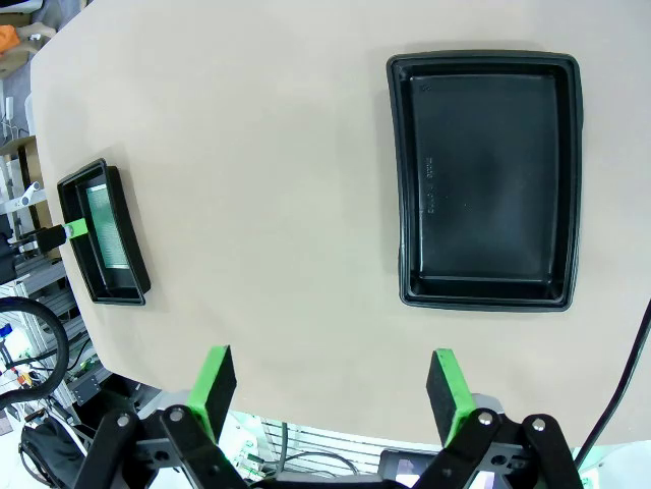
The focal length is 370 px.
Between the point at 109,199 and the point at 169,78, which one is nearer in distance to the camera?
the point at 169,78

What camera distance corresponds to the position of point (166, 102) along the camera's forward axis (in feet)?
1.116

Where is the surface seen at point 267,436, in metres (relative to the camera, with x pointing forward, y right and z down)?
(0.671, -0.117, 0.368)

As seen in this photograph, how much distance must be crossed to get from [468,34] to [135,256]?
42.9 cm

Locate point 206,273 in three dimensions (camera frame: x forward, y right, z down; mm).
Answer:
(396, -133, 21)

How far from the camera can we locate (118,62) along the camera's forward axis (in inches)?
13.64

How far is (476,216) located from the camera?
26.9cm

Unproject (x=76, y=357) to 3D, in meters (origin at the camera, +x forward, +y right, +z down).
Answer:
(1.525, -1.282, 0.527)

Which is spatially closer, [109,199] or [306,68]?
[306,68]

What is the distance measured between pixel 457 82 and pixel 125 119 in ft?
1.190

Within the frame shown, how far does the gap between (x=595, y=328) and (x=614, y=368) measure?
0.189 ft

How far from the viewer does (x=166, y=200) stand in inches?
15.06

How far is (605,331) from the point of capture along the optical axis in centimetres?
25.4

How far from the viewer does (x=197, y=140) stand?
0.341 m

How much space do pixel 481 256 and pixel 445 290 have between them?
42 millimetres

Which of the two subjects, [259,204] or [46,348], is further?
[46,348]

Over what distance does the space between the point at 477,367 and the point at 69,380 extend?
175.7cm

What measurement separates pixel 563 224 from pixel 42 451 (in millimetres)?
1932

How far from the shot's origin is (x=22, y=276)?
1137 millimetres

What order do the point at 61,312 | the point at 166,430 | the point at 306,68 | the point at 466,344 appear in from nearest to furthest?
the point at 166,430
the point at 306,68
the point at 466,344
the point at 61,312

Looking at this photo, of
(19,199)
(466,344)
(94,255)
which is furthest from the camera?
(19,199)

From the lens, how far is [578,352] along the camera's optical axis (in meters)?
0.270

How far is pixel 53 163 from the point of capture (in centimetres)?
45.6
